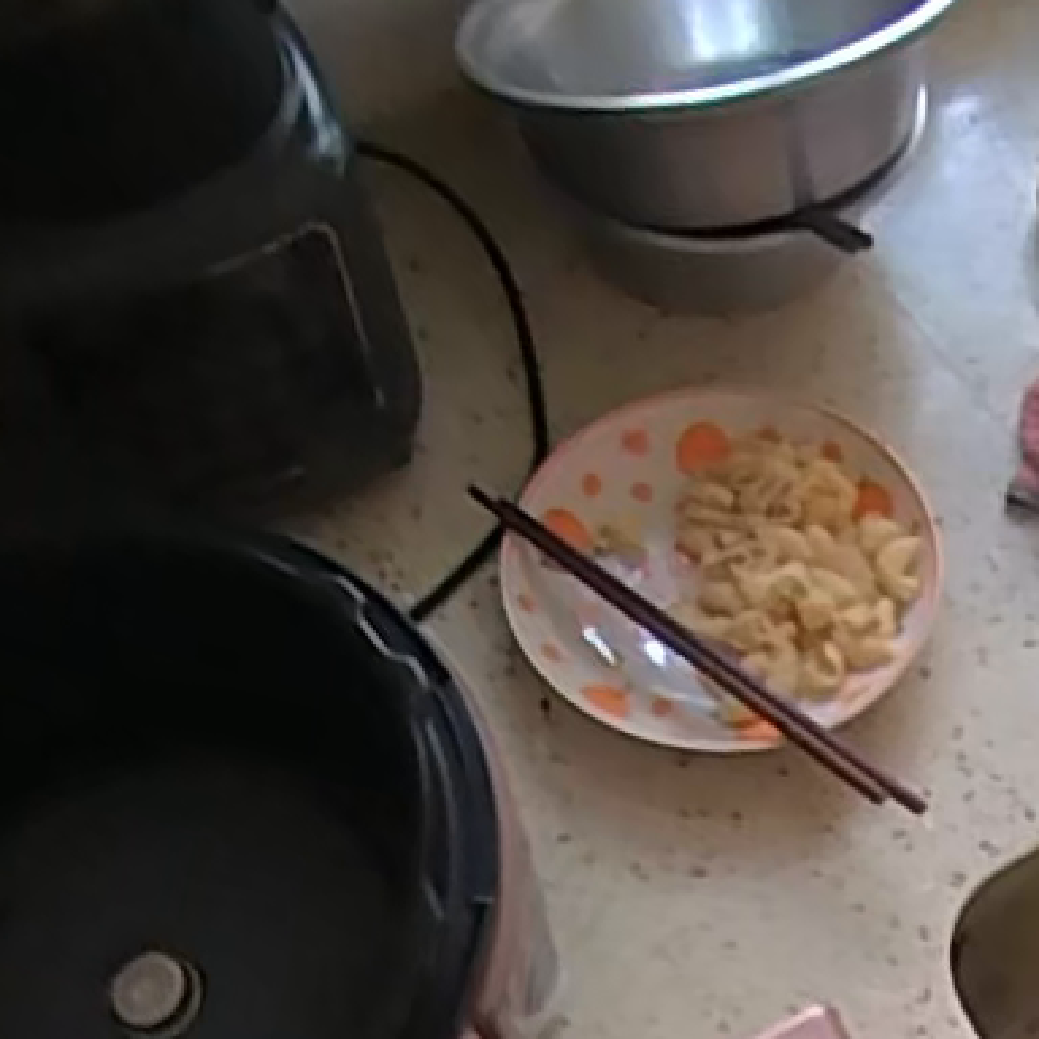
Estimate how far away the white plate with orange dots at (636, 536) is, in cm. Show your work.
Edges: (497, 572), (943, 572)
True size: about 21.1 cm
Size in the image = 943 - 497 = 446 px
Focal length: about 1590 px
Depth = focal length * true size / size in the image = 1590 * 21.1 / 446 = 75.2 cm
